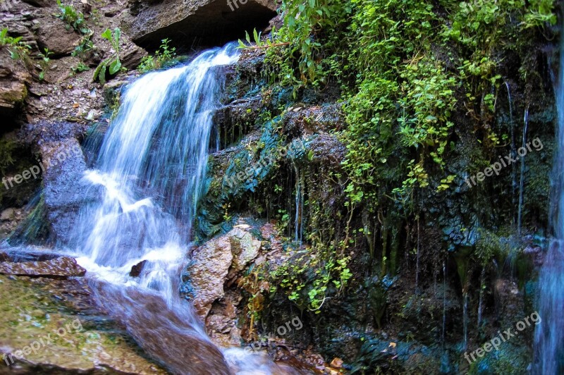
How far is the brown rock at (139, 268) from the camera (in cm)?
522.3
